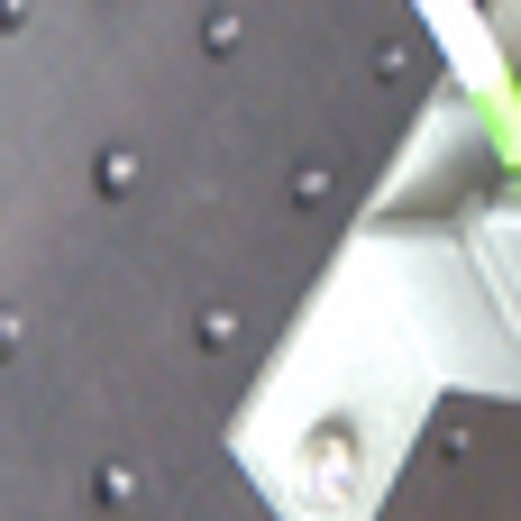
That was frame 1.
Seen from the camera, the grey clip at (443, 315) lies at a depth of sixteen centimetres.
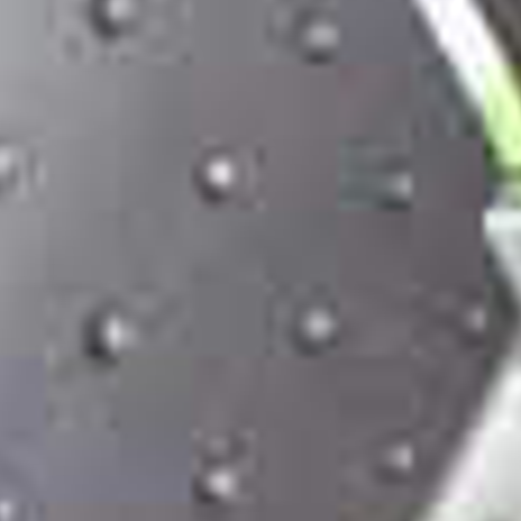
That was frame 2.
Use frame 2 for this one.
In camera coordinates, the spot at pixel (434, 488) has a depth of seventeen centimetres.
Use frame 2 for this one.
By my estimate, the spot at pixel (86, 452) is thirteen centimetres from the camera.
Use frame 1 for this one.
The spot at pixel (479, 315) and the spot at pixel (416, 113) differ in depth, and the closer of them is the spot at pixel (479, 315).
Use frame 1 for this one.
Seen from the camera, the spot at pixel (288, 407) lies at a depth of fifteen centimetres.
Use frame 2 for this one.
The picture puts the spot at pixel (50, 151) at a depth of thirteen centimetres.
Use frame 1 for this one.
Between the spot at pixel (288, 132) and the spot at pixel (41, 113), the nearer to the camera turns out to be the spot at pixel (41, 113).
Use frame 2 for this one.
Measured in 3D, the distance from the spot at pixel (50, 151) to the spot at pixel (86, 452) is three centimetres.
